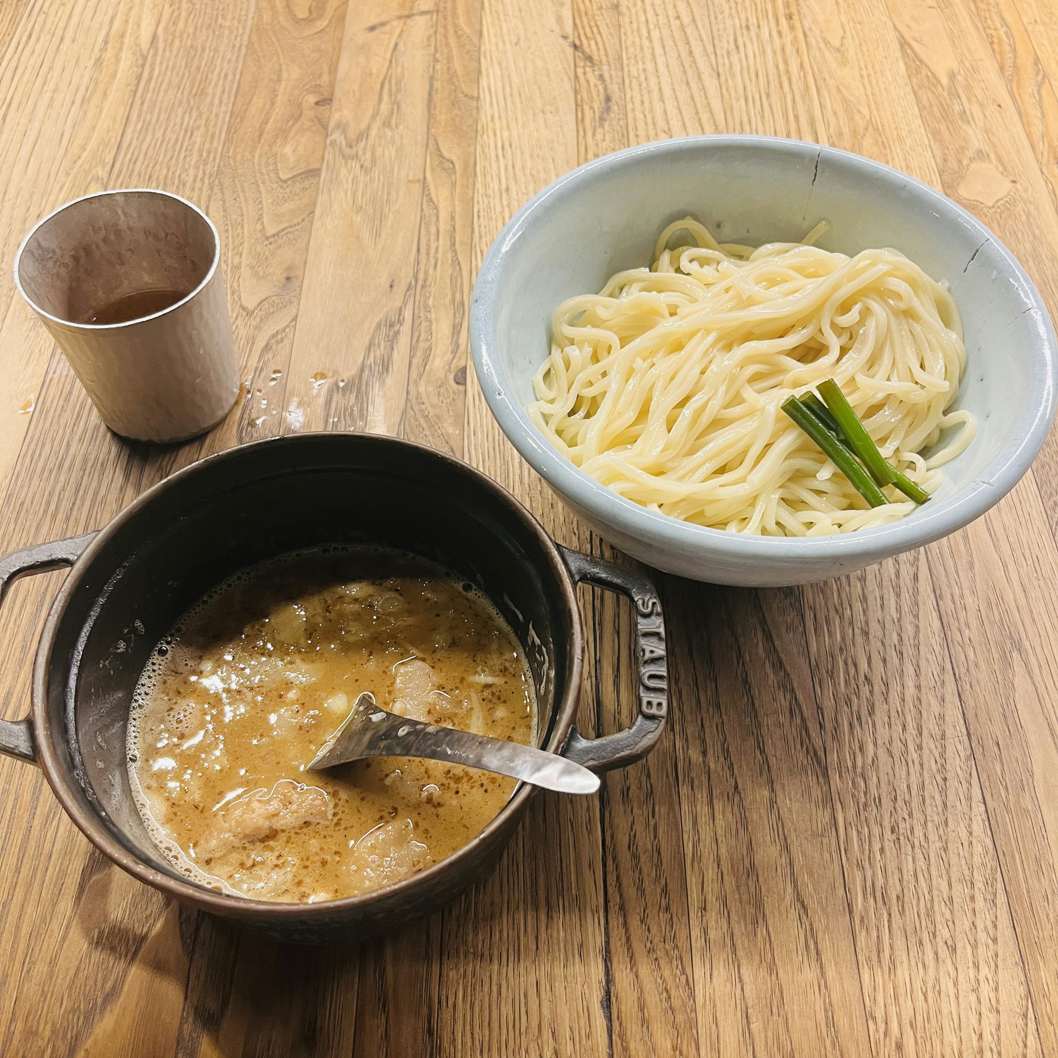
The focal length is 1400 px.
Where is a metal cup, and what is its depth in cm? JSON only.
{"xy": [154, 346], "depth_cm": 46.7}
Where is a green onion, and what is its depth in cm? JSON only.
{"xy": [866, 443], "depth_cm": 44.3}
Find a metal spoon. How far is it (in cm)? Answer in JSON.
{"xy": [447, 747], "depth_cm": 36.9}
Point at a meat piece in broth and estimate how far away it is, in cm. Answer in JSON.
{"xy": [268, 816], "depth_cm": 39.8}
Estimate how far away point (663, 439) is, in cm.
45.8
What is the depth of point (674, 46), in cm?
64.7
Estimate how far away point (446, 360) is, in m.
0.530
